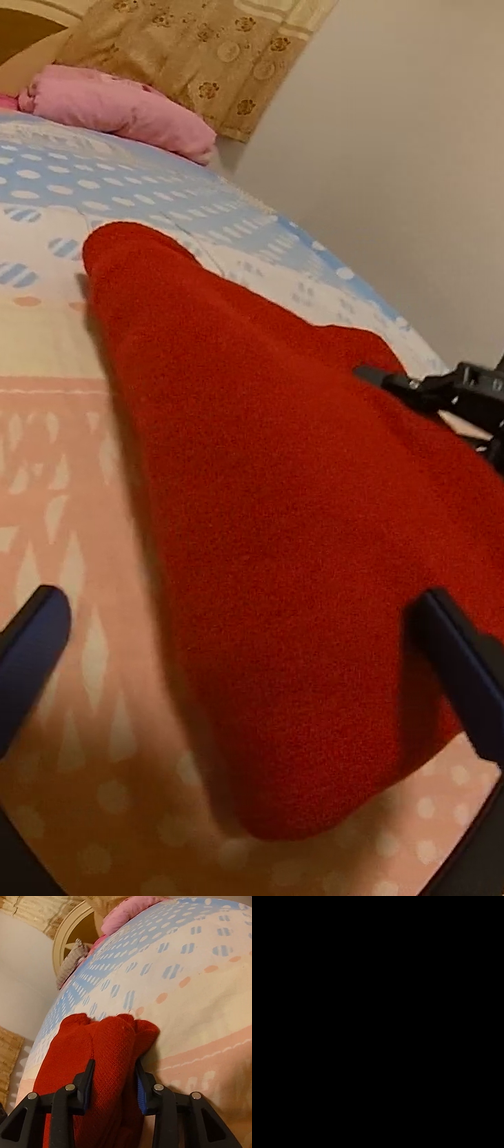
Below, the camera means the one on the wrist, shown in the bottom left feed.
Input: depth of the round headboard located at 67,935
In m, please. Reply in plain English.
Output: The range from the camera to the round headboard located at 67,935 is 1.198 m.
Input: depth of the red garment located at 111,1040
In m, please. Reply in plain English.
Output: The range from the camera to the red garment located at 111,1040 is 0.099 m.
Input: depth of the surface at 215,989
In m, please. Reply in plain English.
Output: The range from the camera to the surface at 215,989 is 0.093 m.
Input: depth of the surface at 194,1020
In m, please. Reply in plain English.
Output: The range from the camera to the surface at 194,1020 is 0.096 m.
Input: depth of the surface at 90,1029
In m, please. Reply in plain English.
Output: The range from the camera to the surface at 90,1029 is 0.167 m.
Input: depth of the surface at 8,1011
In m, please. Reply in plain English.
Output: The range from the camera to the surface at 8,1011 is 1.377 m.
